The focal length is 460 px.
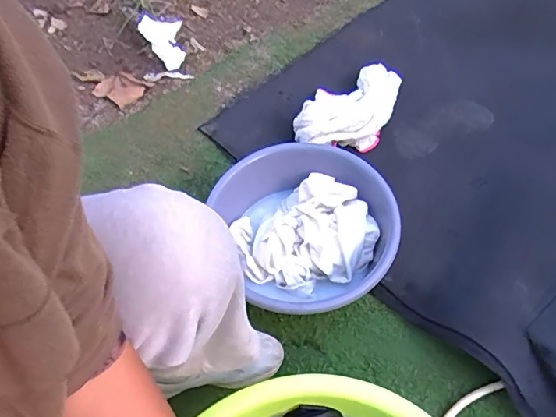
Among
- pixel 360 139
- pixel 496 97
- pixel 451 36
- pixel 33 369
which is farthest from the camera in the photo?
pixel 451 36

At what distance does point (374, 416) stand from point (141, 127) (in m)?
0.860

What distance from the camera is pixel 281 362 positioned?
2.687 feet

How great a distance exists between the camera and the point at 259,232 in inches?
36.27

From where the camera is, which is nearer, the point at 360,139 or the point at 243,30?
the point at 360,139

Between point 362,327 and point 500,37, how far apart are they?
40.07 inches

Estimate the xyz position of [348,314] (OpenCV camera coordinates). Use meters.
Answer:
(0.138, 0.208, 0.886)

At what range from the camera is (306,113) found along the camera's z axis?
1.070 m

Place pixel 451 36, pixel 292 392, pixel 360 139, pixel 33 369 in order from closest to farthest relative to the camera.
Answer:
pixel 33 369
pixel 292 392
pixel 360 139
pixel 451 36

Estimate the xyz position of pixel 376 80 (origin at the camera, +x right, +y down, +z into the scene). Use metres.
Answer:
(0.250, -0.321, 1.181)

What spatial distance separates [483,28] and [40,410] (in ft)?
4.892

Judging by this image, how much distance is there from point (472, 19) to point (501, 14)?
9.8cm

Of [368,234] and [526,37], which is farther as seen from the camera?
[526,37]

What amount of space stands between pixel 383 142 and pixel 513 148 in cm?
32.6

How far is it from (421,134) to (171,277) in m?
0.911

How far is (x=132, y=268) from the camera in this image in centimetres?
39.9

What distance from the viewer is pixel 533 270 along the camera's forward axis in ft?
2.948

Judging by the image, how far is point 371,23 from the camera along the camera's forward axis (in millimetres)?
1326

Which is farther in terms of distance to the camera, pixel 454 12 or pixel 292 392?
pixel 454 12

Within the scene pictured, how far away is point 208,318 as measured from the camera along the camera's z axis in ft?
1.459

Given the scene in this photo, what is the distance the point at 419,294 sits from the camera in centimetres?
89.3

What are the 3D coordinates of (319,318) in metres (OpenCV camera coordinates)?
(0.081, 0.214, 0.883)

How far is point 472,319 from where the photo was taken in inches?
32.42
